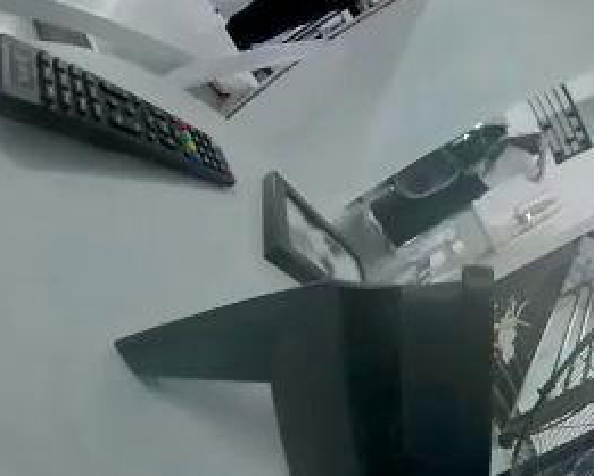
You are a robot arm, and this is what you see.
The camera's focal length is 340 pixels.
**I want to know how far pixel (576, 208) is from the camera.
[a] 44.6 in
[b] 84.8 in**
[b]

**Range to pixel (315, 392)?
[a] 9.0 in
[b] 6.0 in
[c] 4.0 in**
[c]

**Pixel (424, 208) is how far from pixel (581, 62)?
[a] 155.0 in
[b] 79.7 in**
[b]

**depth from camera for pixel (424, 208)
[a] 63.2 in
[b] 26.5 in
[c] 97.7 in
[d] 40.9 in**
[c]

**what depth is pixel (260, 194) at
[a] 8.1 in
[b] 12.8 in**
[b]

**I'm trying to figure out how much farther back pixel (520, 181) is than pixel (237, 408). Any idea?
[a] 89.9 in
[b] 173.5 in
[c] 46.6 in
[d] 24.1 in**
[a]

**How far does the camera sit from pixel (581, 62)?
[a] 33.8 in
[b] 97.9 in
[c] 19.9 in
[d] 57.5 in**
[c]

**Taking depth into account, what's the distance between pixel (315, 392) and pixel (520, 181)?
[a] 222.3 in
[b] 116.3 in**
[b]

